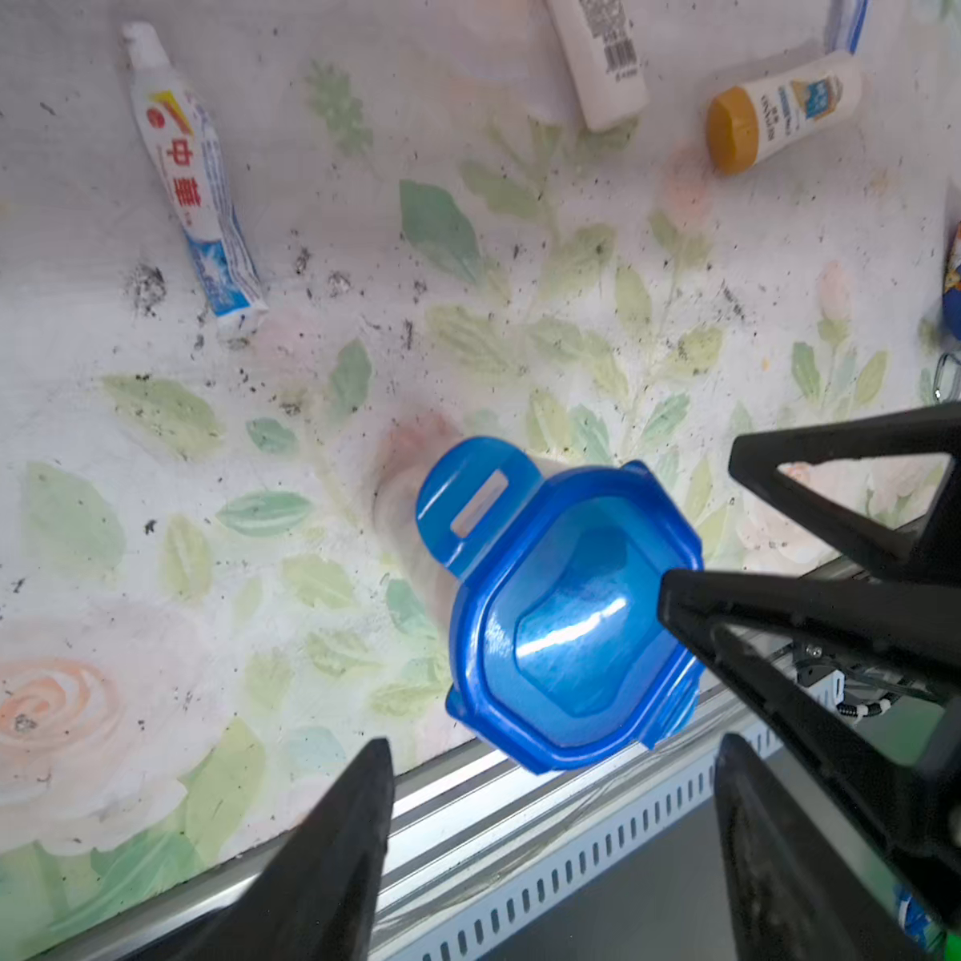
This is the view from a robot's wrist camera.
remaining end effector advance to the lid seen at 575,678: 0.054 m.
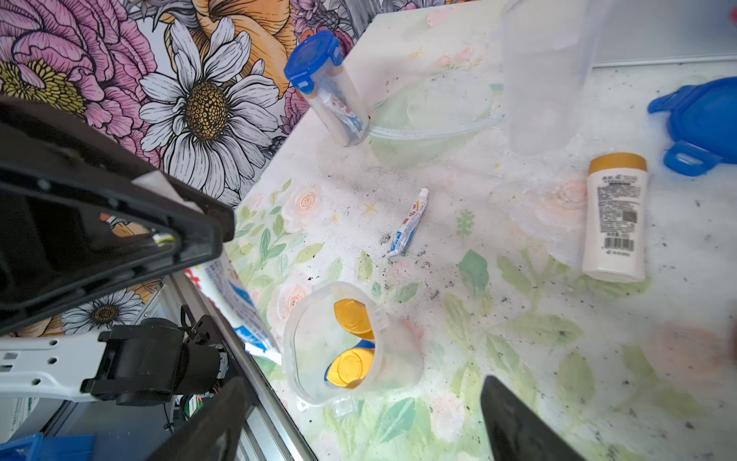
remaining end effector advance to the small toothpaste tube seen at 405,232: 0.239 m.
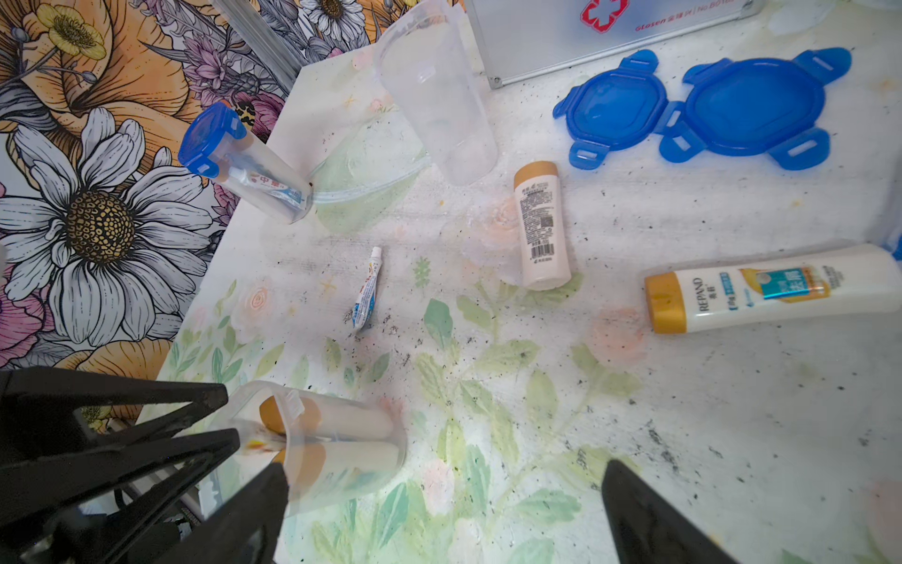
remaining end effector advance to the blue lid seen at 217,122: 0.347 m.
